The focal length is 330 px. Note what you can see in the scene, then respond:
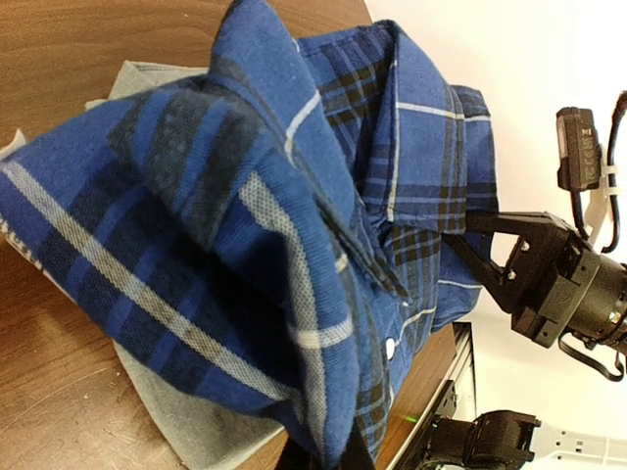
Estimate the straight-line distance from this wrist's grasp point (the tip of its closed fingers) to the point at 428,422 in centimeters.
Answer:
38.8

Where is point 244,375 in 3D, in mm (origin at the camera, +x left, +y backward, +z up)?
(19, -74, -32)

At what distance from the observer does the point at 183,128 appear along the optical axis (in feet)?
0.20

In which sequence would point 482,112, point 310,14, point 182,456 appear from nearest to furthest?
point 182,456, point 482,112, point 310,14

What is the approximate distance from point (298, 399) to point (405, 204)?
4.87 inches

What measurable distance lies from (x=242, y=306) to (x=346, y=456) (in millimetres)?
43

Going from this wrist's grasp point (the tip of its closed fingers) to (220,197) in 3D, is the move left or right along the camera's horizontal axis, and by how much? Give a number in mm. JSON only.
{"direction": "left", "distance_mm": 21}

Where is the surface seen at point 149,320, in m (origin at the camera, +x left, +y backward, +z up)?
(0.041, -0.069, -0.018)

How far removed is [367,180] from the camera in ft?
0.53

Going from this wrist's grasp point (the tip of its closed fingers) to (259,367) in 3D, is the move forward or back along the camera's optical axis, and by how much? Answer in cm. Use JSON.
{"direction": "back", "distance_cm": 1.8}

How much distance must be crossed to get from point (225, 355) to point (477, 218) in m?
0.18

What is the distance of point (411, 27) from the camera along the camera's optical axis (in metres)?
0.41

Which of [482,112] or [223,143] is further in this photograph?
[482,112]

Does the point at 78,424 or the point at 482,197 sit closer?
the point at 78,424

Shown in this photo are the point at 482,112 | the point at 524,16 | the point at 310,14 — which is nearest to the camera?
the point at 482,112

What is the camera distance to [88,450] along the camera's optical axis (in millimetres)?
121

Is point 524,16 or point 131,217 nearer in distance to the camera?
point 131,217

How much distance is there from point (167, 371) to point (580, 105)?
50.3 cm

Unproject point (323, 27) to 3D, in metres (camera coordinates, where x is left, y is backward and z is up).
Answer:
(-0.002, -0.308, 0.238)

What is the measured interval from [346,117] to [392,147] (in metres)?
0.03

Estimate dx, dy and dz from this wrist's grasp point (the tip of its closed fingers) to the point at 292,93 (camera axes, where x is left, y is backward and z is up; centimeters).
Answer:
(1.0, -0.1, 10.0)

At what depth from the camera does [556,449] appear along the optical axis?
26.8 centimetres

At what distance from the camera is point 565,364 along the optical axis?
478 mm

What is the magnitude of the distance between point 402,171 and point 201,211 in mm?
125

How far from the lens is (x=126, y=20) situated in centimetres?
15.2

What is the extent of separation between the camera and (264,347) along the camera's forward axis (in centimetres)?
7.7

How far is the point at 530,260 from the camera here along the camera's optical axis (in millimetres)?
178
